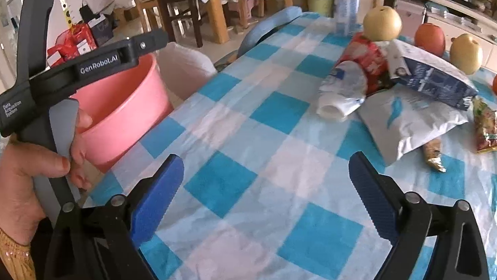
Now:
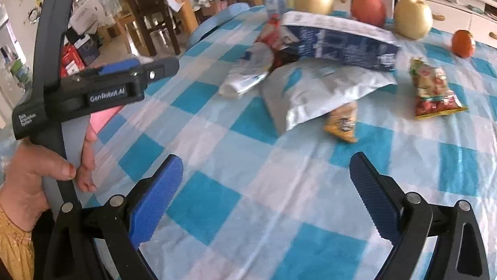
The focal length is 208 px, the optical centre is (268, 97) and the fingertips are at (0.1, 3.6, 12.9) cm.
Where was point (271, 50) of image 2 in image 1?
[363, 72]
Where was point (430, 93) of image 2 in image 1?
[489, 132]
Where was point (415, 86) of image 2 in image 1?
[476, 124]
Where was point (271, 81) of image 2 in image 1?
[369, 106]
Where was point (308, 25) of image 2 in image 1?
[420, 61]
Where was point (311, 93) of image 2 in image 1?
[415, 126]
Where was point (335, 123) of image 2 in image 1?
[432, 155]
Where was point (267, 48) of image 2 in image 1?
[360, 69]
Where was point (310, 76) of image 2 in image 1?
[410, 107]
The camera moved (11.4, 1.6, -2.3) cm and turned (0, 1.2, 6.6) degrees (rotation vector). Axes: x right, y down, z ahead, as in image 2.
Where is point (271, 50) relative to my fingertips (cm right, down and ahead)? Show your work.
Match in image 1: (363, 72)
Lens distortion: too large to triangulate
Estimated depth ≈ 27.8 cm
Right of the camera = (x − centre x) × depth / focal length = (271 − 268) × 27.8 / 208 = 0.4 cm
Down from the camera = (y − centre y) × depth / focal length = (50 − 97) × 27.8 / 208 = -6.3 cm
From the fingertips = (right, down, depth) − fingertips = (0.4, -6.3, 27.8) − (0.1, 3.6, 12.9) = (0.3, -9.9, 14.9) cm
If I closed now, would that point be between the fingertips? no
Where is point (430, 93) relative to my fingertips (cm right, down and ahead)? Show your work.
Match in image 1: (489, 132)
Lens distortion: too large to triangulate
Estimated depth ≈ 17.5 cm
Right of the camera ≈ 17.8 cm
Down from the camera ≈ -0.5 cm
From the fingertips = (right, down, depth) − fingertips = (17.8, -0.5, 17.5) − (0.1, 3.6, 12.9) = (17.7, -4.1, 4.6) cm
If I closed now, would that point be between the fingertips? no
